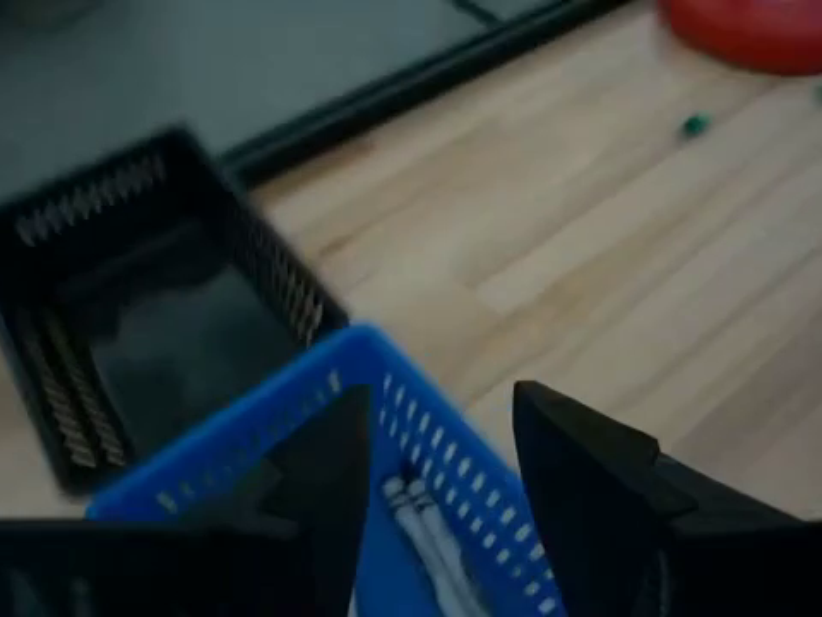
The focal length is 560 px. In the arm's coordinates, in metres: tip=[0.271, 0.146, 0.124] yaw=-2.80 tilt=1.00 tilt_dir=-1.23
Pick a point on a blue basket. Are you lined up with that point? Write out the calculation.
Blue basket: at (422, 437)
Where the gripper would land if lowered vertically: (425, 562)
Error right in the image ≈ -0.001 m
Error up in the image ≈ 0.038 m
Image right, in the arm's axes = (cos(yaw), sin(yaw)) = (cos(-2.80), sin(-2.80)) = (-0.942, -0.335)
Image up, in the arm's axes = (-sin(yaw), cos(yaw)) = (0.335, -0.942)
Move = error right × image right + error up × image up = -0.001 × (-0.942, -0.335) + 0.038 × (0.335, -0.942) = (0.014, -0.035) m
New position = tip + move = (0.271, 0.146) + (0.014, -0.035) = (0.285, 0.111) m
Length of the move = √(0.014² + (-0.035)²) = 0.038 m
Lined up (within 0.02 m)? 0.038 ≥ 0.02, so no
